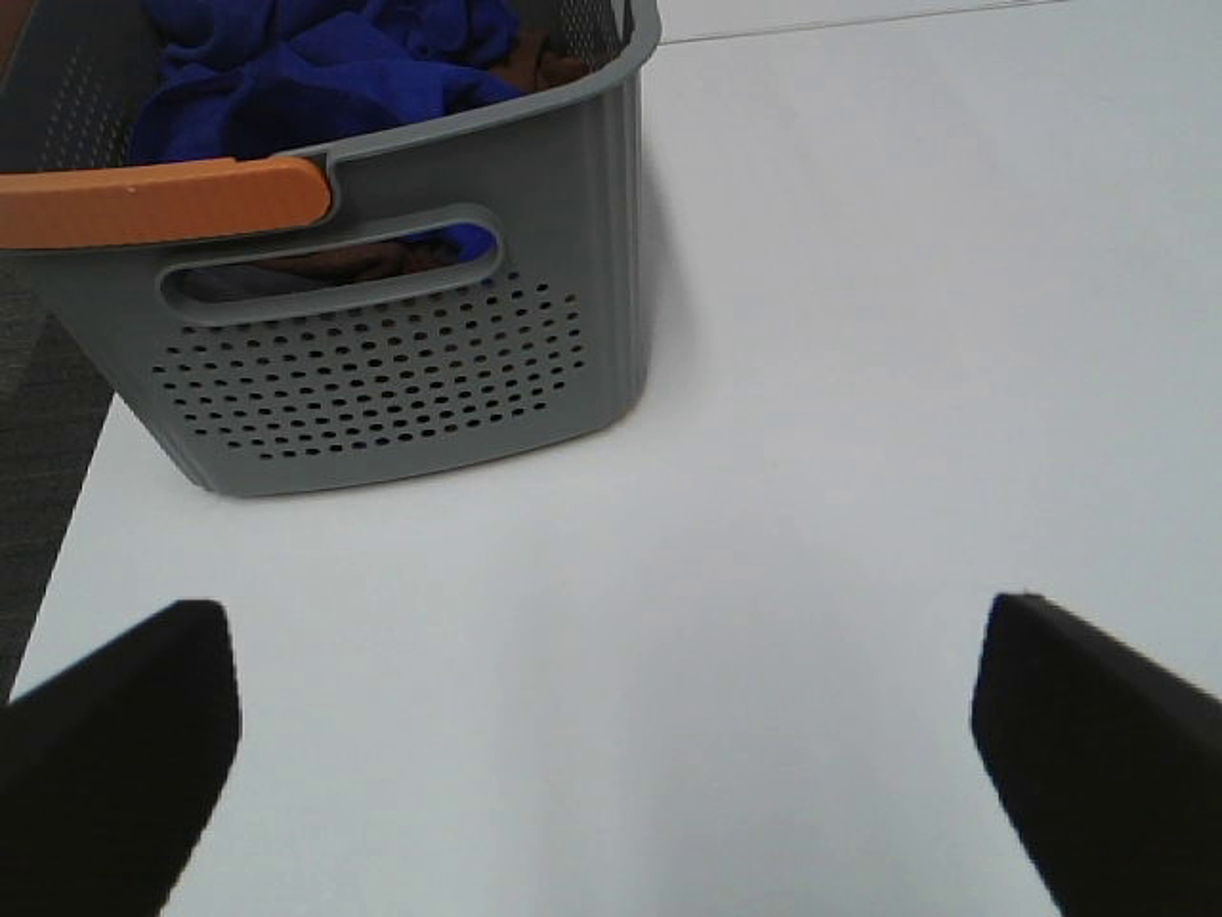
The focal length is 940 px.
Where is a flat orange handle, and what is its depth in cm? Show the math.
Position in the image: (163, 201)
Opposite edges: (162, 165), (167, 241)
Size in the image = √((167 − 162)² + (241 − 165)²) = 76 px
True size ≈ 2.5 cm
Depth = focal length × true size ÷ size in the image = 940 × 2.5 ÷ 76 = 30.9 cm
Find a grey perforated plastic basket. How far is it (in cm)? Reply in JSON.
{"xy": [384, 365], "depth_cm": 38.5}
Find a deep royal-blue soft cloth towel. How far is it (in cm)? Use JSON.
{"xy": [327, 65], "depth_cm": 53.8}
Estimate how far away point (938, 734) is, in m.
0.358
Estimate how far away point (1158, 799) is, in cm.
8.8
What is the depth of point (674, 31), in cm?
70.5
